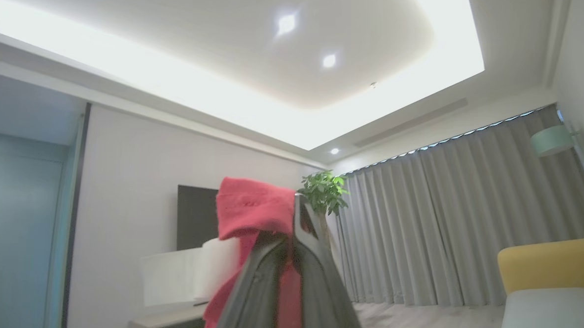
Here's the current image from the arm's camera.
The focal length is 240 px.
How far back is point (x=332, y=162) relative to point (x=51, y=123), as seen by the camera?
2.18 m
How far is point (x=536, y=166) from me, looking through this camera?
2.63 m
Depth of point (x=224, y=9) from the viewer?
1.79 m
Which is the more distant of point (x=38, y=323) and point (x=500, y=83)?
point (x=500, y=83)
